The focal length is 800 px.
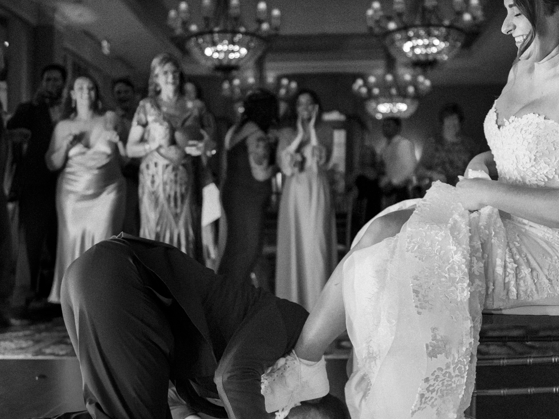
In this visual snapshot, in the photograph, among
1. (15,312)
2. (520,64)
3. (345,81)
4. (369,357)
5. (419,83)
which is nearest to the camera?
(369,357)

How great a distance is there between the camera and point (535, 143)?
1.67 meters

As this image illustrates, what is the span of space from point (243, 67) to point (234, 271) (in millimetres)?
4206

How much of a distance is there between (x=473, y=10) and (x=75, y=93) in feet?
14.6

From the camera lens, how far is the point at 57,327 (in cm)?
509

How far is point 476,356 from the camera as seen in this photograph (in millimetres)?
1547

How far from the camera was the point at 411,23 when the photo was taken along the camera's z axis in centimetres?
811

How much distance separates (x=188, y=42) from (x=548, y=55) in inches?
272

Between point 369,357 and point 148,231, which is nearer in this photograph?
point 369,357

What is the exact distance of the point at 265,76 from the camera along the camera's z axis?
14341 mm

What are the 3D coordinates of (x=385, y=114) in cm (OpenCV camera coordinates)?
(150, -134, 1146)

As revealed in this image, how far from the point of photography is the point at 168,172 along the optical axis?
4750 millimetres

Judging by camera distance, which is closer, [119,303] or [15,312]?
[119,303]

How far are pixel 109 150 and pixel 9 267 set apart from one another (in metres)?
1.03

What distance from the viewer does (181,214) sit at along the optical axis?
478 cm

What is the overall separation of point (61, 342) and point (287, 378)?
9.62 ft

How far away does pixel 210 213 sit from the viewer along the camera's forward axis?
16.3 feet

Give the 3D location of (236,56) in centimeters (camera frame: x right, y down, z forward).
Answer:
(-43, -154, 817)

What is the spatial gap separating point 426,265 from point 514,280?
22 centimetres

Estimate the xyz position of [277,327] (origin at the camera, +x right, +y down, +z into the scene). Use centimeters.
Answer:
(0, 24, 165)

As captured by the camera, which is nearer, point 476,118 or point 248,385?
point 248,385

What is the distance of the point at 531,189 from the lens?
1591 mm

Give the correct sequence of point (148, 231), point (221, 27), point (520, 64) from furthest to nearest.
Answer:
point (221, 27), point (148, 231), point (520, 64)
